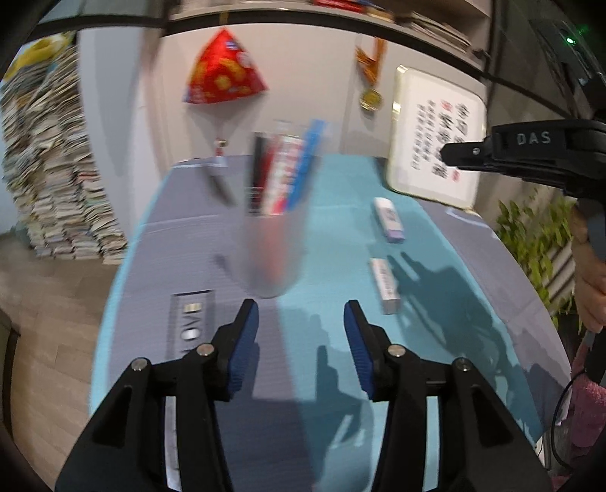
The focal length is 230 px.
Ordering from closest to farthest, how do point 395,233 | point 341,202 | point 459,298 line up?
point 459,298
point 395,233
point 341,202

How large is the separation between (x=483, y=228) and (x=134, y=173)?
0.868 meters

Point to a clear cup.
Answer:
(273, 243)

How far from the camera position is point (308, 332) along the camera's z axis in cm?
18.8

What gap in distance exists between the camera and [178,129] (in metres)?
0.523

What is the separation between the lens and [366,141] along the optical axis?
0.646 metres

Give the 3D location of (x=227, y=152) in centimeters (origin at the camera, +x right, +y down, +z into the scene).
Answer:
(-22.5, -27.5, 61.0)

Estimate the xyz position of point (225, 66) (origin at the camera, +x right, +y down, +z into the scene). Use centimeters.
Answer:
(-15.7, -35.8, 33.6)

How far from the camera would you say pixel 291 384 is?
15.4 centimetres

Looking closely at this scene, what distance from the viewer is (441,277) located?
0.245 m

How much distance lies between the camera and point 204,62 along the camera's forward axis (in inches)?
12.93

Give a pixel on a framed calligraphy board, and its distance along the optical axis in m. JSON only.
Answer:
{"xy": [435, 140], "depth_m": 0.331}

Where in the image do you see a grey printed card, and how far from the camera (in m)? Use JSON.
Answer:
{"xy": [192, 321], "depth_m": 0.181}

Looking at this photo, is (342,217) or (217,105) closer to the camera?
(342,217)

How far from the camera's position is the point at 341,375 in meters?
0.162

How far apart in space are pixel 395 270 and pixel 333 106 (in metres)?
0.519

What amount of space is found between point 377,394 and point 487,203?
3.214 ft

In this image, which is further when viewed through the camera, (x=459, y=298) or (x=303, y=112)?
(x=303, y=112)

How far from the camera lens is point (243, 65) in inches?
14.67

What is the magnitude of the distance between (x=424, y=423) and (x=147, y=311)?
8.98 inches
